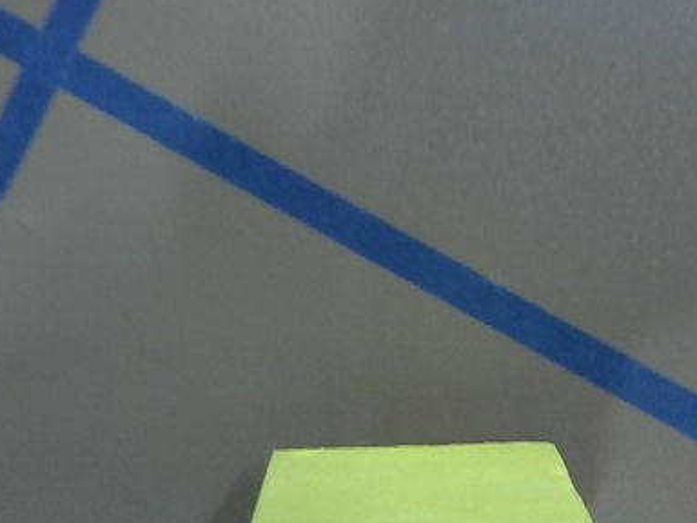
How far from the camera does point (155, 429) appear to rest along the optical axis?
21.0 centimetres

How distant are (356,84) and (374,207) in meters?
0.029

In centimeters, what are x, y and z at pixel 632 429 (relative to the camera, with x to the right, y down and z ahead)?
(6.8, 4.0, 20.4)

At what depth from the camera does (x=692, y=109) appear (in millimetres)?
191

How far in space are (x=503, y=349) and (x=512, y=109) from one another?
57 mm

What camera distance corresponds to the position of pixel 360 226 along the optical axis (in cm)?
19.9

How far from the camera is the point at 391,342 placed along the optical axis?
0.203 m

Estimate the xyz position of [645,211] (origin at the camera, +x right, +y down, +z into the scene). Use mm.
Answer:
(69, -12, 195)

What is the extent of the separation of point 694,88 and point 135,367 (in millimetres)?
148

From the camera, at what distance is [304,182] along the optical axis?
19.8 centimetres

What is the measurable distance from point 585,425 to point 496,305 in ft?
0.118

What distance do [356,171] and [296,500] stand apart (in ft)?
0.256

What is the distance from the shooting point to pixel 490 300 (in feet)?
0.657

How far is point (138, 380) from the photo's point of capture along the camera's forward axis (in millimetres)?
208

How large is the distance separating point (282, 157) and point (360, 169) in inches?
0.74

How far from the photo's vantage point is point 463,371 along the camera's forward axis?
204 mm

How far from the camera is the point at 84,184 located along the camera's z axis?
0.202 metres

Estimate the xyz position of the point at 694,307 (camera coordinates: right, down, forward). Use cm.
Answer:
(8.1, 1.1, 19.8)
